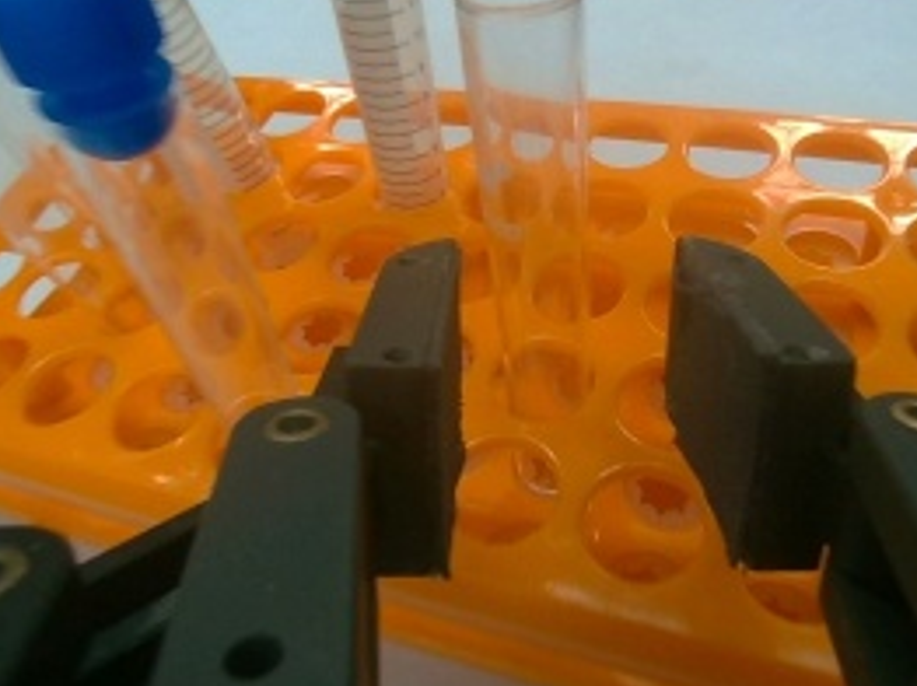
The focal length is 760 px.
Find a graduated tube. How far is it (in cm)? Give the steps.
Pixel: (372, 50)
Endpoints: (344, 54), (425, 34)
Size in the image = √((425 − 344)² + (54 − 34)²) = 83 px
Physical size ≈ 1.6 cm
Depth = focal length × physical size ÷ size in the image = 760 × 1.6 ÷ 83 = 14.7 cm
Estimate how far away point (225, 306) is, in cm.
10.3
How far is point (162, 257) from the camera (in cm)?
9.3
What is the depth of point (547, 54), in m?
0.088
